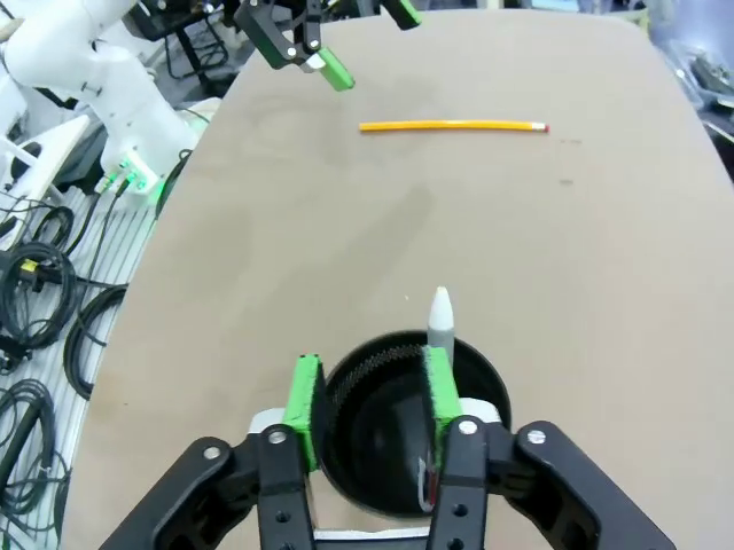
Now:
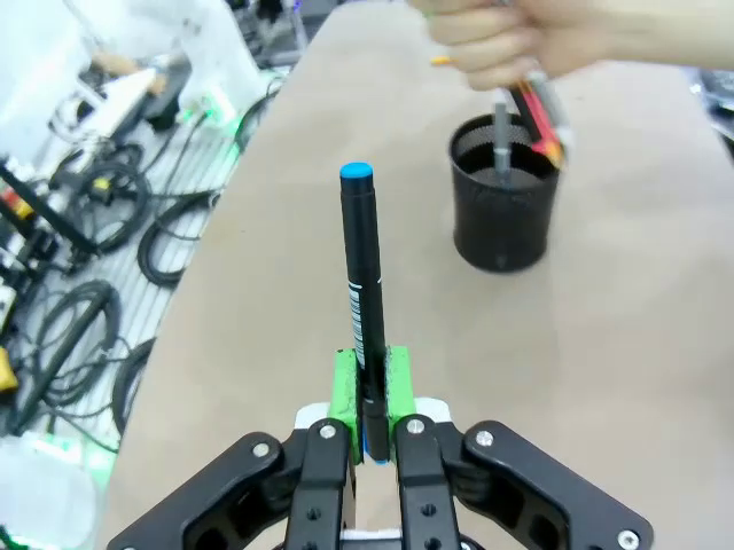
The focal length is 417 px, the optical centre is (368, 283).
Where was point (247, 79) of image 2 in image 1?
[168, 135]
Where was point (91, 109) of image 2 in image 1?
[25, 165]
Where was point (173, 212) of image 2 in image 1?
[95, 308]
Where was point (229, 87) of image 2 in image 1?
[147, 150]
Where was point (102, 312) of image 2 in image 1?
[38, 420]
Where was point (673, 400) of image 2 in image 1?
out of view
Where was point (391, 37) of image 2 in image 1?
[319, 84]
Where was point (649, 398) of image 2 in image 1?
out of view
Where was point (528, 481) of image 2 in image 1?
on the gripper
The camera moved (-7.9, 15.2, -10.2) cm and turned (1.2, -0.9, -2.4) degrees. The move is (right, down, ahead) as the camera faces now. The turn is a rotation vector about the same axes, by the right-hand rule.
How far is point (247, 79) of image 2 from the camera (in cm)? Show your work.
Match in image 1: (168, 135)
Lens distortion: too large to triangulate
Estimated depth ≈ 73.0 cm
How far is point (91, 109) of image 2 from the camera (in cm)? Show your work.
Match in image 1: (25, 165)
Lens distortion: too large to triangulate
Estimated depth ≈ 85.4 cm
